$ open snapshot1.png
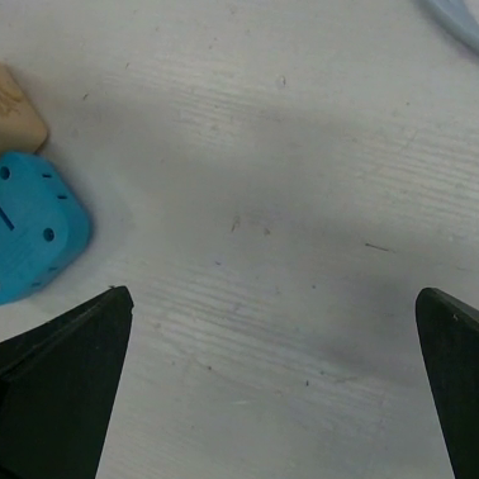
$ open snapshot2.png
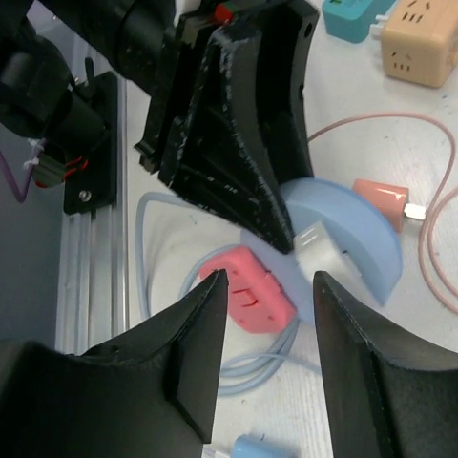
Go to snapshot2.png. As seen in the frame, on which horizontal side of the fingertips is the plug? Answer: right
